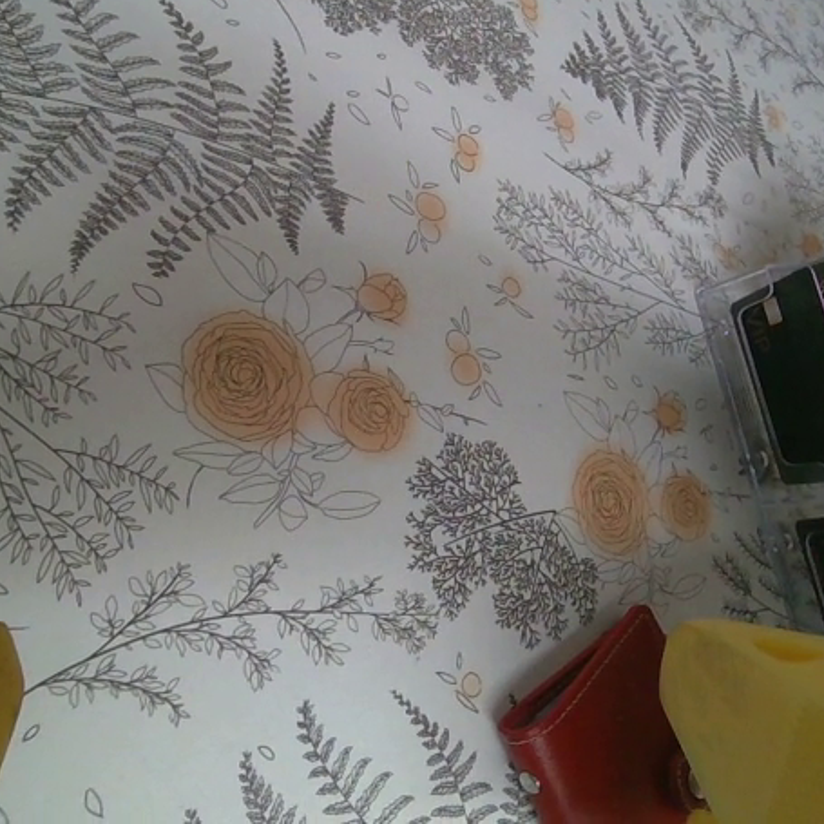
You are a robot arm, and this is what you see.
Input: If you had to point to where the red wallet isn't, would you point right or left of centre?
Output: left
Input: To grab the dark credit card near (788, 343), should the operator jog the gripper to the right or left, as seen in the camera image?
Output: right
Input: Dragging a cursor across the photo from the right edge to the left edge, which would it pass first, the dark credit card near (788, 343) or the red wallet?
Output: the dark credit card
